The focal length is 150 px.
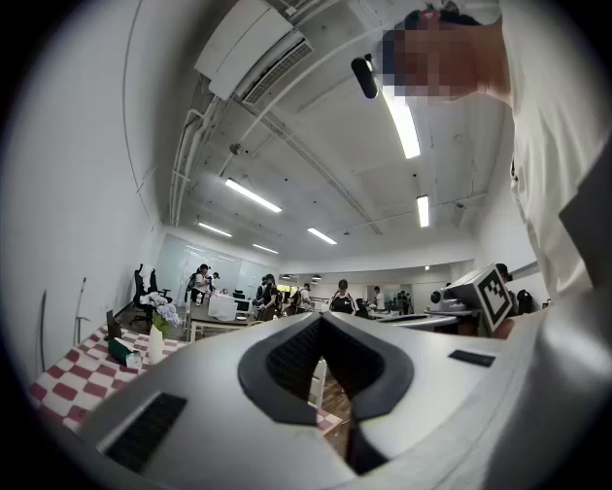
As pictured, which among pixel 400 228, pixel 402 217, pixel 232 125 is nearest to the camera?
pixel 232 125

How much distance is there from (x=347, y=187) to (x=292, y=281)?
14.185 feet

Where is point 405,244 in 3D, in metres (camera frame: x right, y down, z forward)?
(2.925, 0.007, 3.767)

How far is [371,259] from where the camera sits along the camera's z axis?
4365 mm

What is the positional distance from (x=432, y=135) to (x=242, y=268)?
21.450 ft

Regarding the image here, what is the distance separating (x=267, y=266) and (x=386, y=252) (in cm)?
473.3

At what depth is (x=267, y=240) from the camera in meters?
6.355

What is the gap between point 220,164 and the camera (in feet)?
9.052

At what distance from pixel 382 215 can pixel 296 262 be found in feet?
12.877

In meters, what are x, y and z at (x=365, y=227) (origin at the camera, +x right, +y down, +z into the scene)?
(1.924, -0.545, 4.458)

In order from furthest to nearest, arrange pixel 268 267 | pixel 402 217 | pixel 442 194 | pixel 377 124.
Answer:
pixel 268 267
pixel 402 217
pixel 442 194
pixel 377 124

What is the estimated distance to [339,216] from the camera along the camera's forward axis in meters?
4.185

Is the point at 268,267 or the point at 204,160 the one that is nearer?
the point at 204,160

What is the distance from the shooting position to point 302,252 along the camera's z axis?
6.207 m

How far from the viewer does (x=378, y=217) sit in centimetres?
367.5

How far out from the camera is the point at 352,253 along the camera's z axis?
4841 mm

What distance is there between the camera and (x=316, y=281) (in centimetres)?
570.0

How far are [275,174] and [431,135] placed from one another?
2.936 metres

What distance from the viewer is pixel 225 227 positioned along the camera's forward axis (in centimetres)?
523.3

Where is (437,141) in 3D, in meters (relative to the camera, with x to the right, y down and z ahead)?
(1.928, -1.528, 1.369)

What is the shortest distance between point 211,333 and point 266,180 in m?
3.583

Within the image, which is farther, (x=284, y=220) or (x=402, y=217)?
(x=284, y=220)

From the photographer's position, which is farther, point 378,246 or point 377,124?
point 378,246
